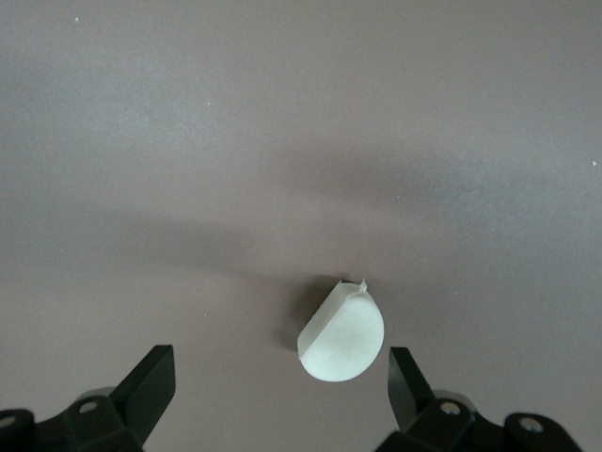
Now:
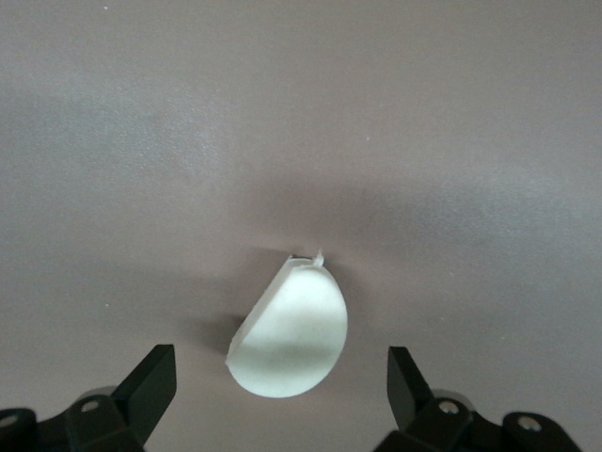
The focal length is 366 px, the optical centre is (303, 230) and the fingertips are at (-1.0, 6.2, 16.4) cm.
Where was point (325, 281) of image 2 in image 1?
[369, 304]
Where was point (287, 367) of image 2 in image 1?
[342, 362]
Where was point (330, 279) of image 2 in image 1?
[372, 302]
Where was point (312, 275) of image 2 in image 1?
[359, 300]
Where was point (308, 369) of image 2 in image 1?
[357, 363]
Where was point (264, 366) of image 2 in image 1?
[326, 361]
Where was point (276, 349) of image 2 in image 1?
[334, 350]
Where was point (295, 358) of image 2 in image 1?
[348, 356]
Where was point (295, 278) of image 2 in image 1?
[348, 303]
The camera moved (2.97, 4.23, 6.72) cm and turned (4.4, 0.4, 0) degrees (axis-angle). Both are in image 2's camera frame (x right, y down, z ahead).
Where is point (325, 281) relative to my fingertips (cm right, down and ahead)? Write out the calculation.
In image 1: (369, 304)
Lens distortion: small
With the camera's turn undone = (369, 304) rotated by (-4.4, -0.4, 0) degrees = (368, 334)
Disparity in y = 334 − 281 = 53 px
Pixels from centre = 334 − 230 = 104 px
Depth = (focal length × move down − pixels from centre × move ahead) ÷ disparity = (366 × 4.23 − 104 × 6.72) ÷ 53 = (1548.18 − 698.88) ÷ 53 = 849.3 ÷ 53 = 16.0 cm
Right of the camera = (x − centre x) × depth ÷ focal length = (325 − 303) × 16.0 ÷ 366 = 1.0 cm
Down from the camera = (y − centre y) × depth ÷ focal length = (281 − 230) × 16.0 ÷ 366 = 2.2 cm
Offset = (right, down, depth) − fingertips = (1.0, 2.2, 16.0) − (-1.0, 6.2, 16.4) = (2.0, -4.0, -0.4) cm
Would closing now pinch that exact spot? no
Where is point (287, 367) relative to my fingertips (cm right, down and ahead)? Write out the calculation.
In image 1: (342, 362)
Lens distortion: small
With the camera's turn undone = (342, 362) rotated by (-4.4, -0.4, 0) degrees = (341, 395)
Disparity in x = 341 − 287 = 54 px
Pixels from centre = 341 − 303 = 38 px
Depth = (focal length × move right − pixels from centre × move ahead) ÷ disparity = (366 × 2.97 − 38 × 6.72) ÷ 54 = (1087.02 − 255.36) ÷ 54 = 831.66 ÷ 54 = 15.4 cm
Right of the camera = (x − centre x) × depth ÷ focal length = (287 − 303) × 15.4 ÷ 366 = -0.7 cm
Down from the camera = (y − centre y) × depth ÷ focal length = (367 − 230) × 15.4 ÷ 366 = 5.8 cm
Offset = (right, down, depth) − fingertips = (-0.7, 5.8, 15.4) − (-1.0, 6.2, 16.4) = (0.3, -0.4, -1.0) cm
Would closing now pinch that exact spot? yes
